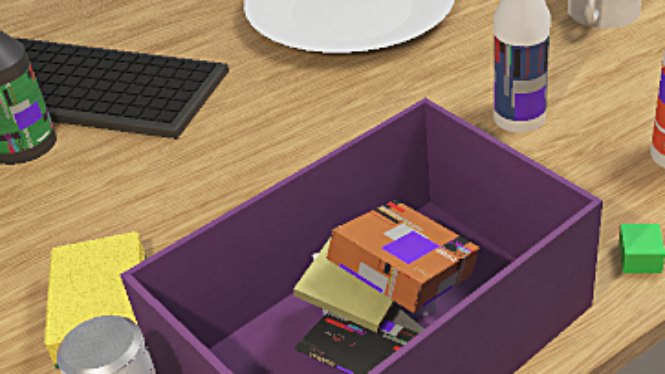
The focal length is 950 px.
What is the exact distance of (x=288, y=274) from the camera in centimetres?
82.0

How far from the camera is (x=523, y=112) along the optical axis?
961 millimetres

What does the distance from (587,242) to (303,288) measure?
22.3cm

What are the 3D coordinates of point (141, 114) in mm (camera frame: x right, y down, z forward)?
(-197, -77, 1040)

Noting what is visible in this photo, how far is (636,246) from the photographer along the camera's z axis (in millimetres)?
800

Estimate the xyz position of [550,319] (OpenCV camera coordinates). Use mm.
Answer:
(174, 107, 744)

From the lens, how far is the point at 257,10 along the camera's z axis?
3.892 feet

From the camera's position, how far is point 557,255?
0.702m

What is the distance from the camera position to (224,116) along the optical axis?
1053mm

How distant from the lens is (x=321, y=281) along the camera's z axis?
741 mm

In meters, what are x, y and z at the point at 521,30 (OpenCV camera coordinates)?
(0.182, -0.151, 0.898)

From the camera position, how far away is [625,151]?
93.7cm

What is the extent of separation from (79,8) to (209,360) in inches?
29.63

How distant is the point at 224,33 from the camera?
1185 millimetres
